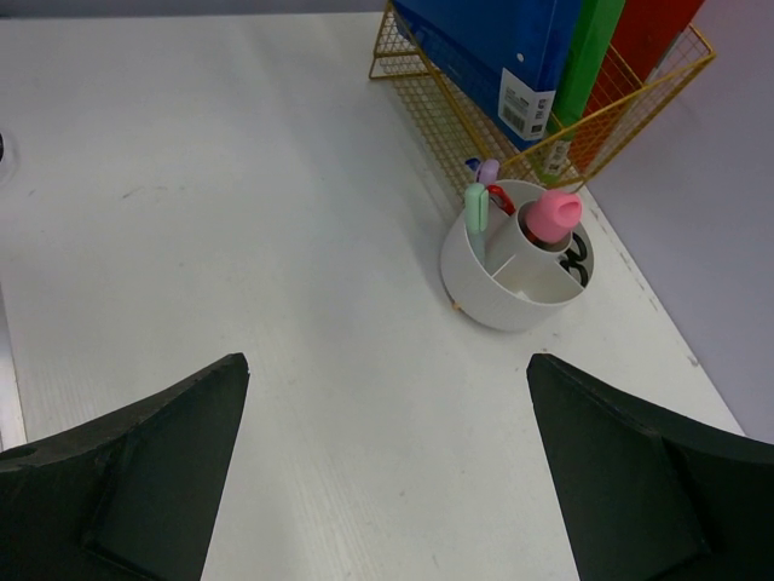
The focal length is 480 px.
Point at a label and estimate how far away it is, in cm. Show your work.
Pixel: (525, 108)
Opposite edges: (499, 97), (547, 118)
Apparent size = √((547 − 499)² + (118 − 97)²) = 52 px
Physical size ≈ 5.2 cm
Distance = focal length × physical size / apparent size = 480 × 5.2 / 52 = 48.0 cm
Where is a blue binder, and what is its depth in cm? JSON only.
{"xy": [520, 39], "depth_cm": 41.3}
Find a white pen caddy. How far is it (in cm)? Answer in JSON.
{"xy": [503, 308], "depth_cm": 47.3}
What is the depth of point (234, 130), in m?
0.554
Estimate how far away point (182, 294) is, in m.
0.453
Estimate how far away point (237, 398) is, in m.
0.141
